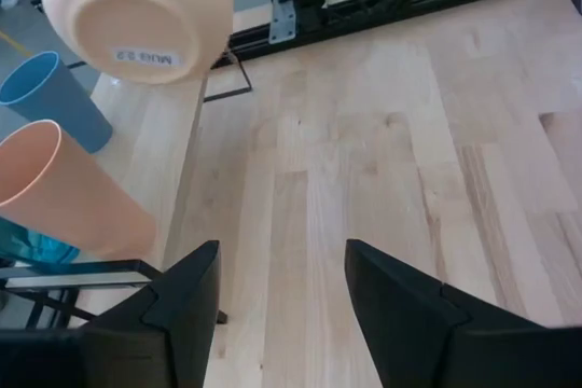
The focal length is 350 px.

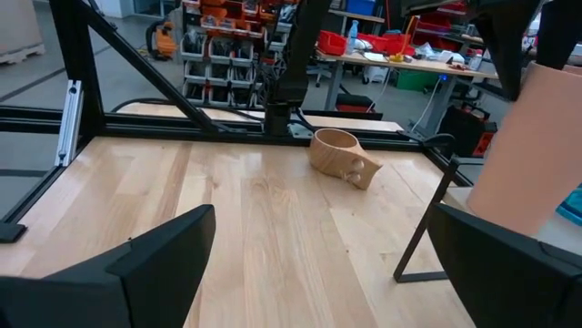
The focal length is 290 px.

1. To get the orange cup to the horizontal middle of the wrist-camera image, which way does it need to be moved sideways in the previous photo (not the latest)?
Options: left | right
right
